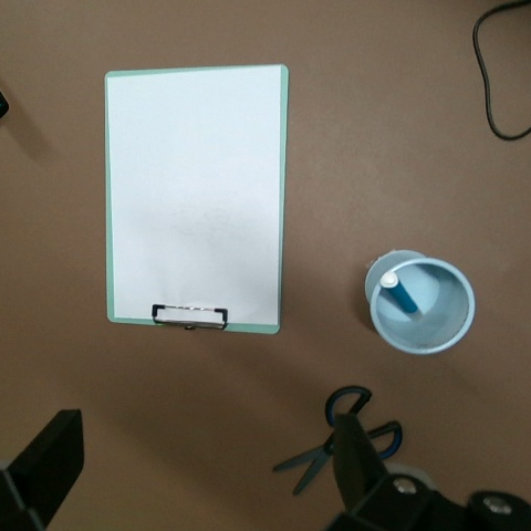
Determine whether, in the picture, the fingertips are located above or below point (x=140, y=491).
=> The fingertips appear above point (x=140, y=491) in the picture.
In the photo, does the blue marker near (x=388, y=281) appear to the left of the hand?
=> no
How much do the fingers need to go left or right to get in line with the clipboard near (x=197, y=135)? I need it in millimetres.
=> My estimate is 37 millimetres left.
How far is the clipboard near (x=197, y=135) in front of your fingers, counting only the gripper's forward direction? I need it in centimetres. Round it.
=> It's 36 centimetres.
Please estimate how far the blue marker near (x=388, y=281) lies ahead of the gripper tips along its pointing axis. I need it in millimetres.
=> 209 millimetres in the pointing direction.
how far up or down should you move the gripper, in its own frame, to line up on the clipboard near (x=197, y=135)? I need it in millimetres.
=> Shift 175 millimetres up.
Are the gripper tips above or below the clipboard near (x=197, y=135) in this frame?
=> In the frame, the gripper tips are below the clipboard near (x=197, y=135).
